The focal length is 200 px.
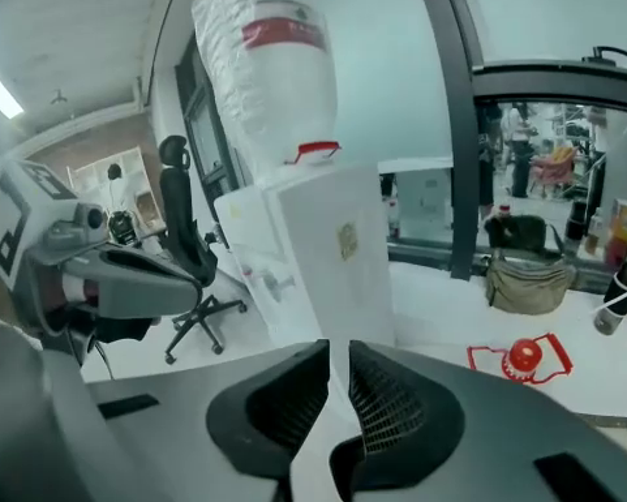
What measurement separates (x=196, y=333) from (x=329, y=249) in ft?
4.884

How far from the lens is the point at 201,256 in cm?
115.0

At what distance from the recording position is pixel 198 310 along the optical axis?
1.288m

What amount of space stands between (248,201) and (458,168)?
0.611m

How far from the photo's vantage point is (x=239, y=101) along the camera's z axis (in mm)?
287

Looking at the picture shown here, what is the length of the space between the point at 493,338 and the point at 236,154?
6.500ft

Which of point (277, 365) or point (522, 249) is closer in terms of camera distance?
point (277, 365)

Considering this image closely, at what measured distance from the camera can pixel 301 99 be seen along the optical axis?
0.291 meters

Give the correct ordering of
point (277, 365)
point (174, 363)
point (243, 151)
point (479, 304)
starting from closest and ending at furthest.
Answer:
point (277, 365), point (243, 151), point (479, 304), point (174, 363)

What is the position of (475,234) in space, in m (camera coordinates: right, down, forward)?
(0.541, -0.055, 0.533)

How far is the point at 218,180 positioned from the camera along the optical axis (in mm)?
2155

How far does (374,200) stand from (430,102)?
48.2 cm

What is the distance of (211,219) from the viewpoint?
2.441m

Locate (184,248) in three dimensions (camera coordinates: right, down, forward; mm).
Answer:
(-740, -11, 1047)

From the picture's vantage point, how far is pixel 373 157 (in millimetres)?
773

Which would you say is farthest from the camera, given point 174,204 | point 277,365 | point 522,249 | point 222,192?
point 222,192

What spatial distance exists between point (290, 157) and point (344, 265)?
23.4cm

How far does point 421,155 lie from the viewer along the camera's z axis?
0.627 meters

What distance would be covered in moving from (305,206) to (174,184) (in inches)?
40.31

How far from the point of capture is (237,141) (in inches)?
14.09

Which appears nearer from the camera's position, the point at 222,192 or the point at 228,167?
the point at 228,167

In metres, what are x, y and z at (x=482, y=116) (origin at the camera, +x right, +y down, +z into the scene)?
(0.548, -0.449, 0.428)

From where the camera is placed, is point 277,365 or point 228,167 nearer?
point 277,365
